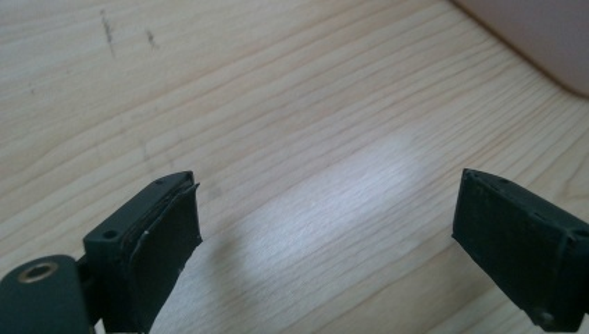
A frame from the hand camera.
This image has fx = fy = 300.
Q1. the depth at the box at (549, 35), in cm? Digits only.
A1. 13.6

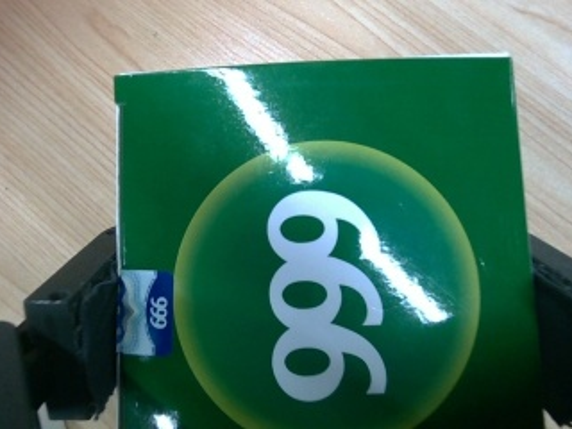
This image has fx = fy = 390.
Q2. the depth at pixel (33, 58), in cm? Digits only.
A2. 15.3

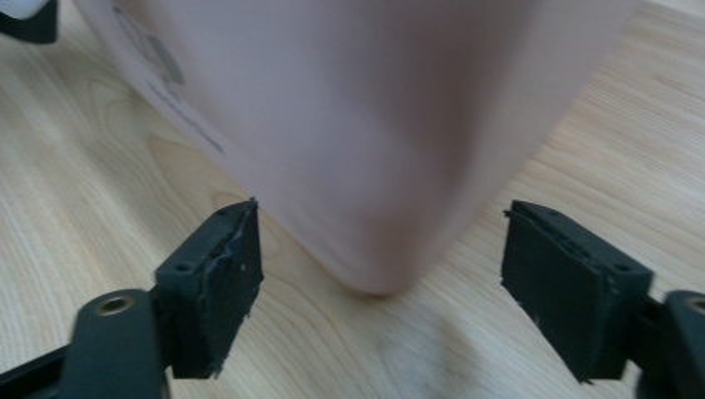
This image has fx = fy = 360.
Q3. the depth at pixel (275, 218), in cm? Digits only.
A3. 15.8

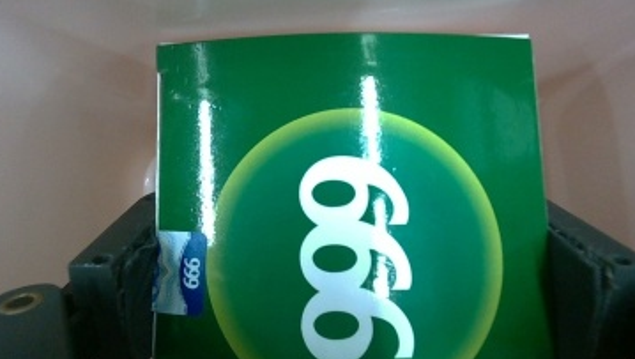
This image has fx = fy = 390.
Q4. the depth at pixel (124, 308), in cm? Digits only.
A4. 6.4

